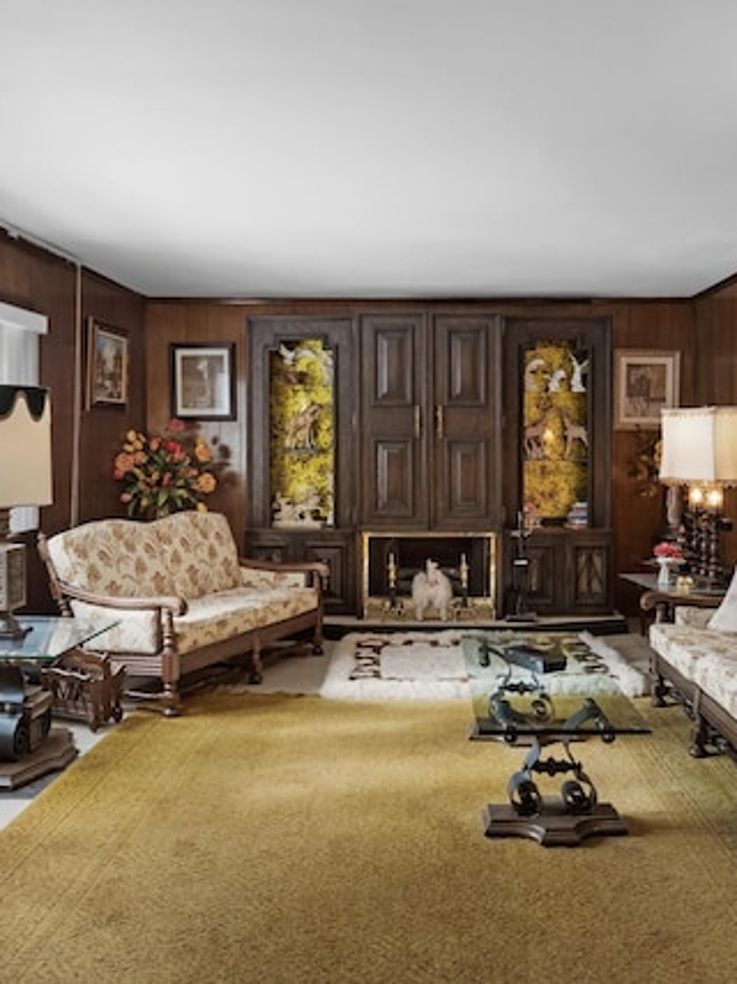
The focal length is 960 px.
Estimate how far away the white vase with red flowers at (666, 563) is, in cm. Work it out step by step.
Endpoints: (663, 541), (670, 590)
Physical size: about 28.2 cm
Size in the image = sqrt((670 - 663)^2 + (590 - 541)^2) = 49 px
Distance = focal length * physical size / size in the image = 960 * 28.2 / 49 = 552.5 cm
